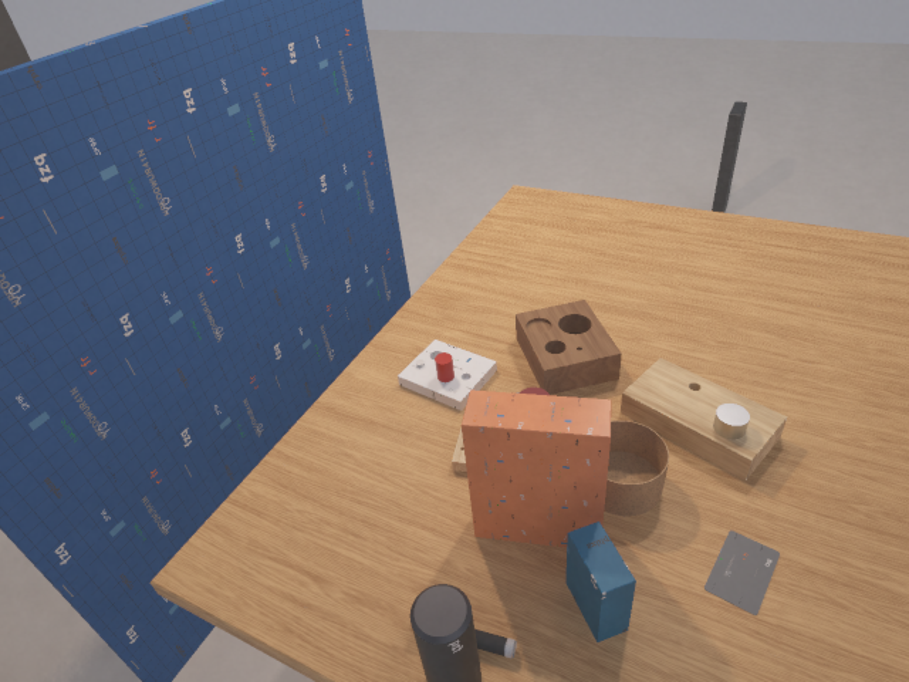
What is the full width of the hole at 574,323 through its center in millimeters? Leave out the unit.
50
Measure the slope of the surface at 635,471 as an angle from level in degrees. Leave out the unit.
0
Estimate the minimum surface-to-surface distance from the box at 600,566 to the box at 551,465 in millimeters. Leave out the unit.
26
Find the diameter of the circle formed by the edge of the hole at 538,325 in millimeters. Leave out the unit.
39
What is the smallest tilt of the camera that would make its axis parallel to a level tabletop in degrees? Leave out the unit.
39
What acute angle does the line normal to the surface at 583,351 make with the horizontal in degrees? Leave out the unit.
89
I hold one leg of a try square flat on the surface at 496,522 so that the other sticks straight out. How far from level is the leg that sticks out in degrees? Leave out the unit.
0
